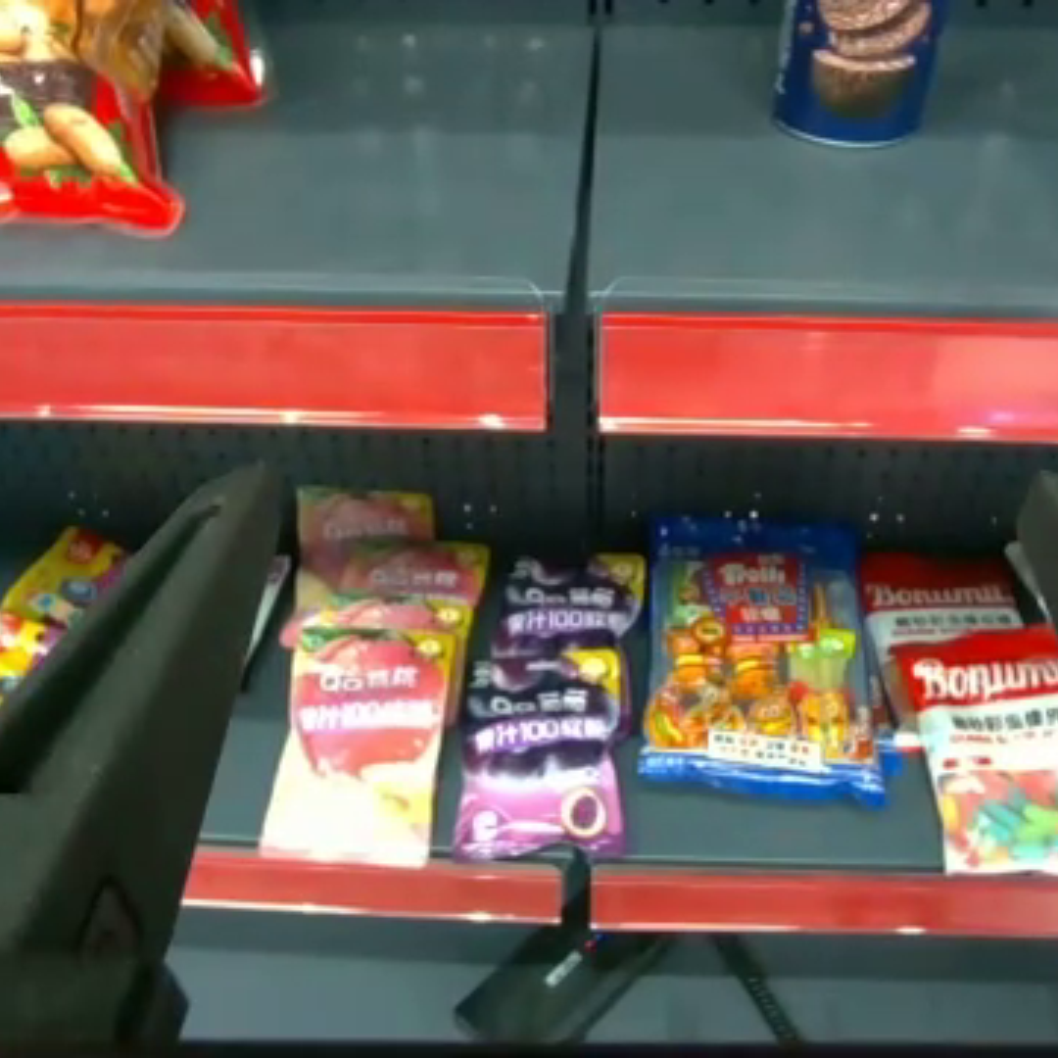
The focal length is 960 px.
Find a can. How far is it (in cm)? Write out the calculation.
Position in the image: (856, 107)
Edge pixels: (780, 73), (930, 73)
Apparent size = 930 - 780 = 150 px
Actual size ~ 6.0 cm
Depth = focal length * actual size / apparent size = 960 * 6.0 / 150 = 38.4 cm
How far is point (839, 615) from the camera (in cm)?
68.3
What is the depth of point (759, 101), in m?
0.440
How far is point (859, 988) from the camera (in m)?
0.901
